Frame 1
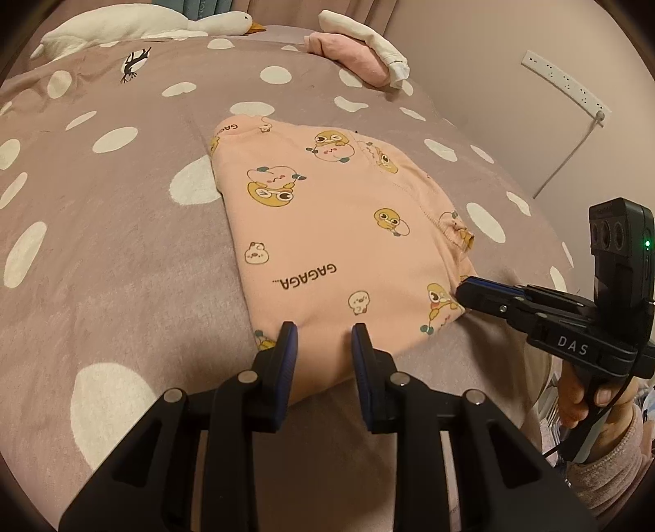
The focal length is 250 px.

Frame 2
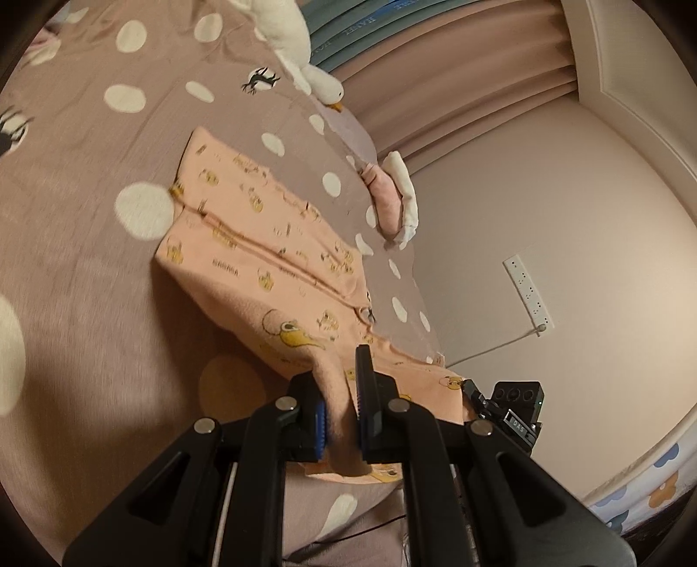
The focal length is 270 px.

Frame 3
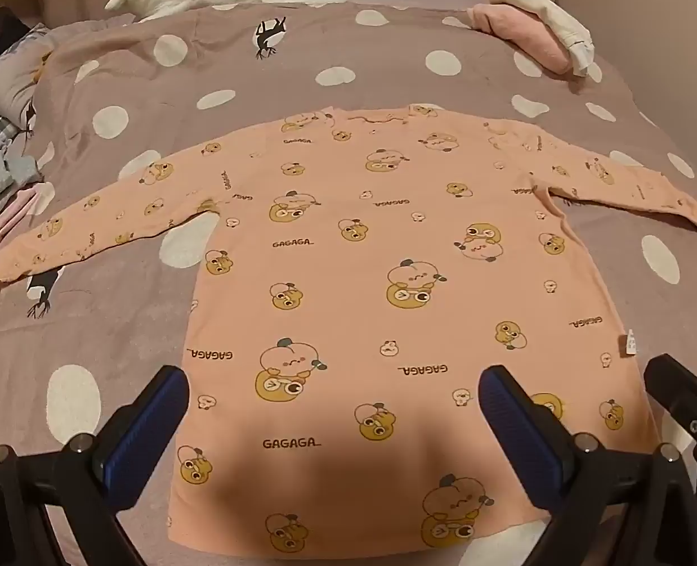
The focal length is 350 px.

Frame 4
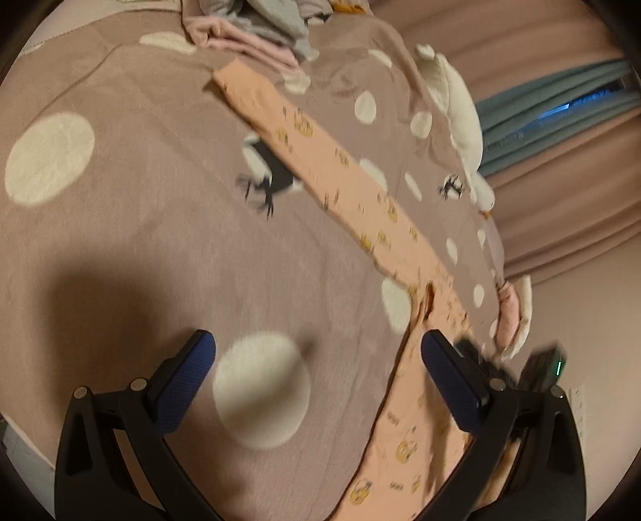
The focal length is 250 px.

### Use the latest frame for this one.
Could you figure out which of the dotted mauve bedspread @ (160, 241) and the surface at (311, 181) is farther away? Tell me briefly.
The surface at (311, 181), it's more distant.

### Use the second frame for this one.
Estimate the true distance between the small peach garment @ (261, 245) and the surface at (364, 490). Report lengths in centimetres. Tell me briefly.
31.4 centimetres or so.

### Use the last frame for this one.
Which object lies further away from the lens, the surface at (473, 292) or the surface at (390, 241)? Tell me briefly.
The surface at (473, 292) is more distant.

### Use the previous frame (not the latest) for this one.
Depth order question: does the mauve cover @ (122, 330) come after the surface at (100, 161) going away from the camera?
no

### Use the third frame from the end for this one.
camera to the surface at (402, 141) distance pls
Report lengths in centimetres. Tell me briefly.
Its depth is about 146.8 centimetres.

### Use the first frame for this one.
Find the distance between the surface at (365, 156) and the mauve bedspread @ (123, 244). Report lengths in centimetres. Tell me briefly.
Best guess: 21.7 centimetres.

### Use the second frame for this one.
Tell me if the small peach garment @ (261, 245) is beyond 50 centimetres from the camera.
no

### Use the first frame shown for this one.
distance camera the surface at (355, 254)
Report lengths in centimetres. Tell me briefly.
Roughly 14.7 centimetres.

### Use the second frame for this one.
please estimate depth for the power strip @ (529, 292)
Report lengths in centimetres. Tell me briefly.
Approximately 105.5 centimetres.

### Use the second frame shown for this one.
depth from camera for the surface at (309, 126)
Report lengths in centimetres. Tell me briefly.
Roughly 57.3 centimetres from the viewpoint.

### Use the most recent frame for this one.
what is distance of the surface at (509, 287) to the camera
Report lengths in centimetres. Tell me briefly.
Roughly 64.5 centimetres from the viewpoint.

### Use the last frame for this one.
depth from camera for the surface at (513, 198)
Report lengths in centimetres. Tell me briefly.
Looks like 108.3 centimetres.

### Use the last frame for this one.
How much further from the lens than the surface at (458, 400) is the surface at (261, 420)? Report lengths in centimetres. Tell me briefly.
The surface at (261, 420) is farther by 5.0 centimetres.

